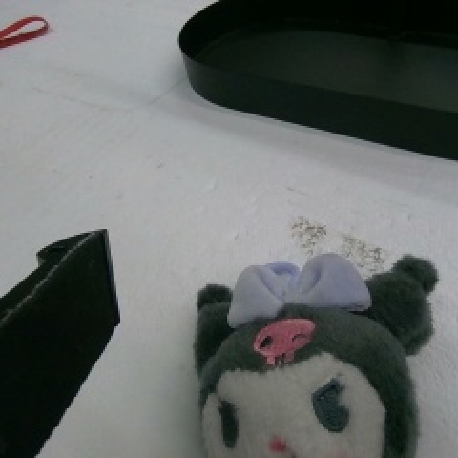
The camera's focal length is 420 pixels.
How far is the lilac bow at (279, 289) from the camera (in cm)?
13.8
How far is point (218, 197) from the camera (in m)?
0.234
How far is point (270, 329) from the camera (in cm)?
12.3
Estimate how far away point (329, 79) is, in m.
0.308
